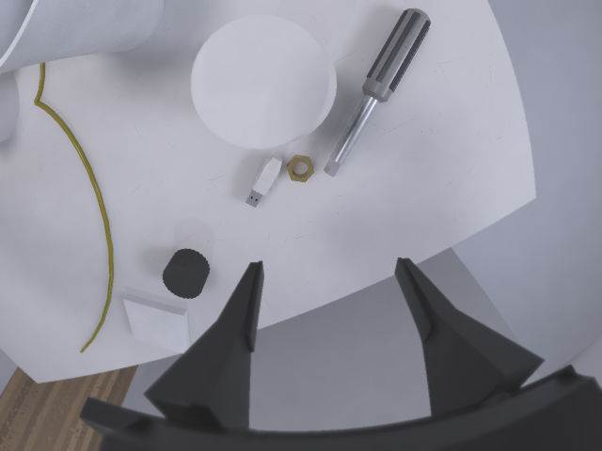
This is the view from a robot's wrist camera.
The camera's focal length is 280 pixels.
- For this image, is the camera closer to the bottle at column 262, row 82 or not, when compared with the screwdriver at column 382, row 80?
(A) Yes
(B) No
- A
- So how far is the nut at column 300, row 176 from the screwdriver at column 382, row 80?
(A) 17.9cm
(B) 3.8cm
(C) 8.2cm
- C
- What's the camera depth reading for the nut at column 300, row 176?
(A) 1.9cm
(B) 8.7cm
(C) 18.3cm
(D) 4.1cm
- C
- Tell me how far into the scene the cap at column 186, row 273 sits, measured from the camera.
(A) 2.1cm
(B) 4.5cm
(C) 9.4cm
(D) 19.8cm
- D
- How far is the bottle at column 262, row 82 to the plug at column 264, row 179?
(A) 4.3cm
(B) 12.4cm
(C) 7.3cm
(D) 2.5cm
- B
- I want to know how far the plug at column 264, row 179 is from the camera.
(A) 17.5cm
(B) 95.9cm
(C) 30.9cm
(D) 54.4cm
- A
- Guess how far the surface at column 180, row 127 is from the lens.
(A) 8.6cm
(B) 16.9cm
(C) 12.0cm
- B
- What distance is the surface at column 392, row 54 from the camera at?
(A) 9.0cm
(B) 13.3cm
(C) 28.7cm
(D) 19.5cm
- B
